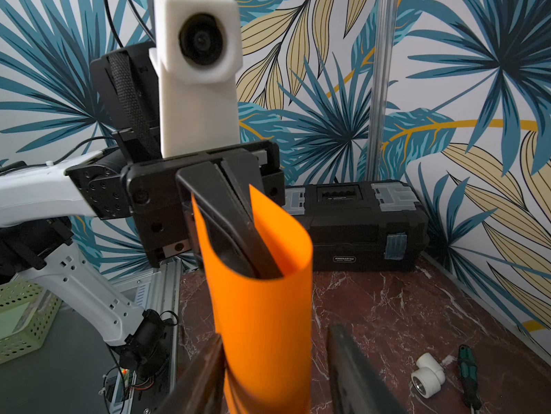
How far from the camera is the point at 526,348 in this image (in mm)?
473

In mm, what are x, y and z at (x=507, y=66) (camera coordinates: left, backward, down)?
(-426, -420, -239)

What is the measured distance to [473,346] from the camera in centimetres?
48.7

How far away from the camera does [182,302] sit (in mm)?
670

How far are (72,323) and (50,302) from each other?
89 mm

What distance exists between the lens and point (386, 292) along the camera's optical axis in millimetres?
609

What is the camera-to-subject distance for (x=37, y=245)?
13.29 inches

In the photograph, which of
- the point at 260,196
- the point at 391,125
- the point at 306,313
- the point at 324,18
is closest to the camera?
the point at 306,313

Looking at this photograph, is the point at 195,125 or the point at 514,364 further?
the point at 514,364

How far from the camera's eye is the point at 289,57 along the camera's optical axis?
1.979ft

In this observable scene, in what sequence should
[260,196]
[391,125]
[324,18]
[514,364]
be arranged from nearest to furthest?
1. [260,196]
2. [514,364]
3. [324,18]
4. [391,125]

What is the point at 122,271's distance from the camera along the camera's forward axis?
77.2 cm

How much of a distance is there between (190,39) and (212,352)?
0.12 metres

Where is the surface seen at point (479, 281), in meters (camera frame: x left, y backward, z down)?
(-0.507, -0.575, 0.170)

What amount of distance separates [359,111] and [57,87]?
78.1 centimetres

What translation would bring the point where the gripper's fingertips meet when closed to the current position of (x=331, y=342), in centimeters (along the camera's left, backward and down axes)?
(-2.0, 1.0, -0.3)

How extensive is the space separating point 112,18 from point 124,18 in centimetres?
2.2

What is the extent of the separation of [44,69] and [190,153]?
594 millimetres

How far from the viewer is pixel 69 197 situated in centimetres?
24.9

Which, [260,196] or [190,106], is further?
[190,106]

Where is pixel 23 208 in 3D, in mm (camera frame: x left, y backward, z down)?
(299, -274, 1)

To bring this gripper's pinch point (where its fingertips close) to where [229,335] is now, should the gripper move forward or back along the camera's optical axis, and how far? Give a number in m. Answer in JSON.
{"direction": "back", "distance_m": 0.024}

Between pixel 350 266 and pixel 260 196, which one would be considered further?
pixel 350 266

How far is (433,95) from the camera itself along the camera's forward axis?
568mm

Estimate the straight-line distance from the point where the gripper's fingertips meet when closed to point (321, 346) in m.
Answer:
0.51

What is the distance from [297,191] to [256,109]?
251 millimetres

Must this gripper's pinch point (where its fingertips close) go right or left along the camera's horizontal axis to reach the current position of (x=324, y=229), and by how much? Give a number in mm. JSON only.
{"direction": "right", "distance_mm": 126}
